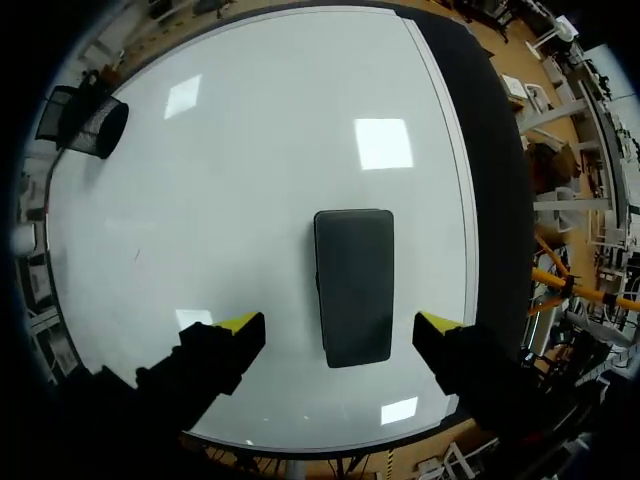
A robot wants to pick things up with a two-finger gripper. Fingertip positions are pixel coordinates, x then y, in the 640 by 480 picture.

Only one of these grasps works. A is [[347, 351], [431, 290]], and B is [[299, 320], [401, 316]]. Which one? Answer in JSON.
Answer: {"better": "B", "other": "finger_hits_object"}

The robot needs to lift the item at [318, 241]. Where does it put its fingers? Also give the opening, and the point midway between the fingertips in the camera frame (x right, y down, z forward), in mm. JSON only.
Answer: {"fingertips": [[304, 288], [395, 281]], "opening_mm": 70, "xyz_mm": [13, 34, 156]}

